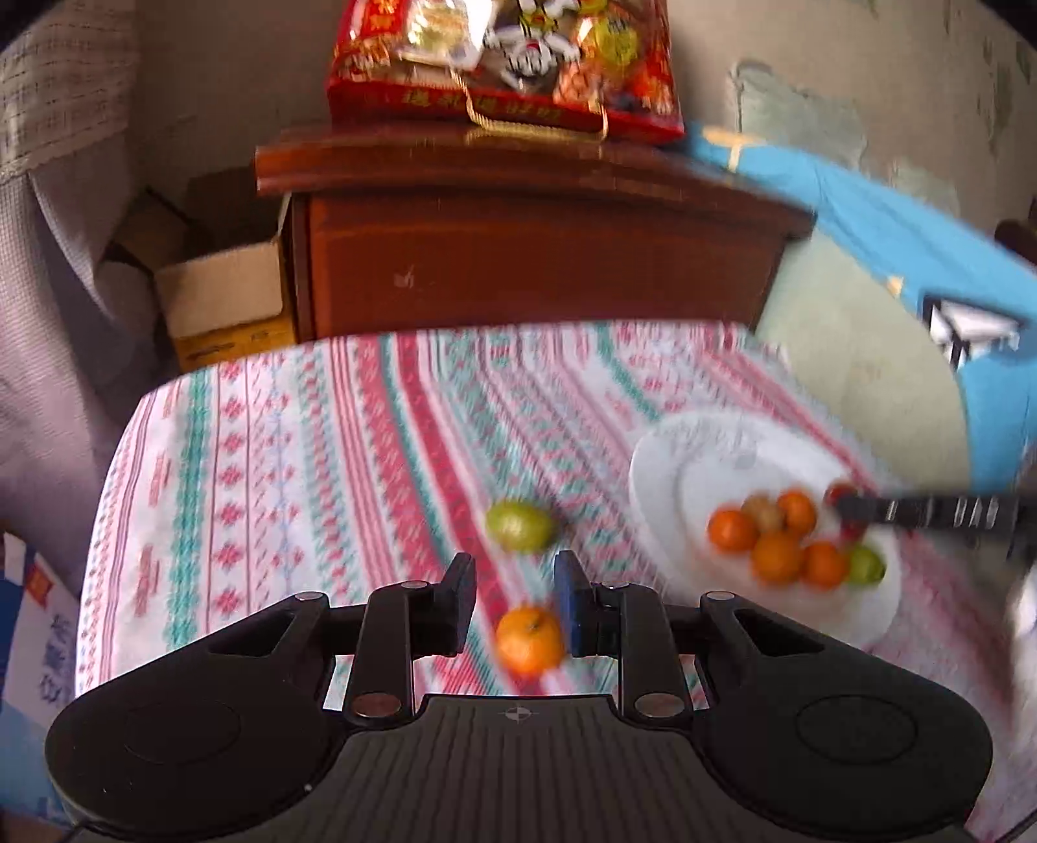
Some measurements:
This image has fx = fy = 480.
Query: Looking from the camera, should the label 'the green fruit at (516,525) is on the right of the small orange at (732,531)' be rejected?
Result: Yes
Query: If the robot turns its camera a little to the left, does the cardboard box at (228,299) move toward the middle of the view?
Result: Yes
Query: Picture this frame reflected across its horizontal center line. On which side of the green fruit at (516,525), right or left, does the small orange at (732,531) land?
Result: Right
